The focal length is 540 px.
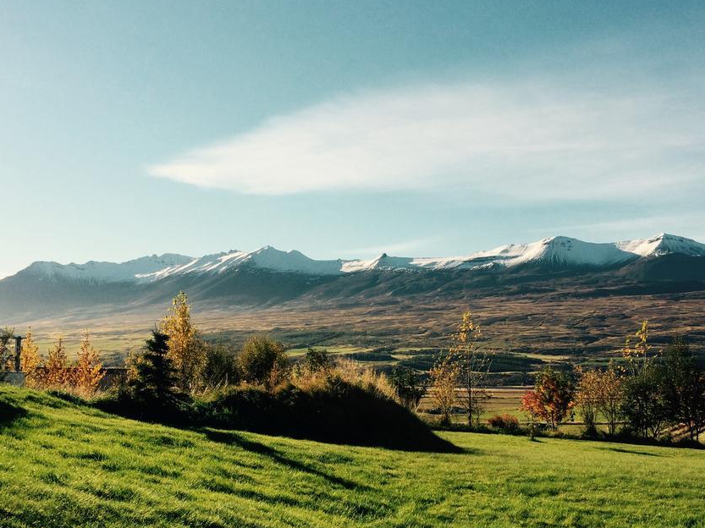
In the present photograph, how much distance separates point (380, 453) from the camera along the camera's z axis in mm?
20592

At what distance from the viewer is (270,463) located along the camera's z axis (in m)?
15.5

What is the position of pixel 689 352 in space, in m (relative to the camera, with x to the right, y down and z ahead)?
(37.08, 9.80, 57.31)

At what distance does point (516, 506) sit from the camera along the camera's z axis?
1381 centimetres

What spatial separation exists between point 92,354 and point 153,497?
176 ft

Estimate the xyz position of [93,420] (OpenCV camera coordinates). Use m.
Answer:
(-8.12, 4.95, 16.97)

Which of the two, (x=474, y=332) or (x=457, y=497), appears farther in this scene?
(x=474, y=332)

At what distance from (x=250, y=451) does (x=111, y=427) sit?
13.6 feet

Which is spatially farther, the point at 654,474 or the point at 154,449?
the point at 654,474

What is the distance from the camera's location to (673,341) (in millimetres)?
58175

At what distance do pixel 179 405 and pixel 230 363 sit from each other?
28612 millimetres

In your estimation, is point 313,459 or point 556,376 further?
point 556,376

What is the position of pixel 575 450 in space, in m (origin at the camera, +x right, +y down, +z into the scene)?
(12.42, 10.43, 28.96)

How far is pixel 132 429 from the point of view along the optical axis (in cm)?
1626

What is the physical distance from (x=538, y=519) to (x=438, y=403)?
161 feet

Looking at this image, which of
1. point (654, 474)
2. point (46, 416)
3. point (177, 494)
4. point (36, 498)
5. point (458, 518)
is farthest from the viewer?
point (654, 474)

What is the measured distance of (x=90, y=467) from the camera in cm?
1097

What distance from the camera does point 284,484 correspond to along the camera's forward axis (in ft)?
44.4

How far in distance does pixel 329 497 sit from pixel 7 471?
23.3 ft

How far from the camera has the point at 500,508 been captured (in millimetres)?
13630

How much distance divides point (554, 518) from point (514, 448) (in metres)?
15.6

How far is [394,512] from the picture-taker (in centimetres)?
1294

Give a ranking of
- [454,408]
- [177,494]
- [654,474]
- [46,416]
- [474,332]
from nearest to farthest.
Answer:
1. [177,494]
2. [46,416]
3. [654,474]
4. [474,332]
5. [454,408]
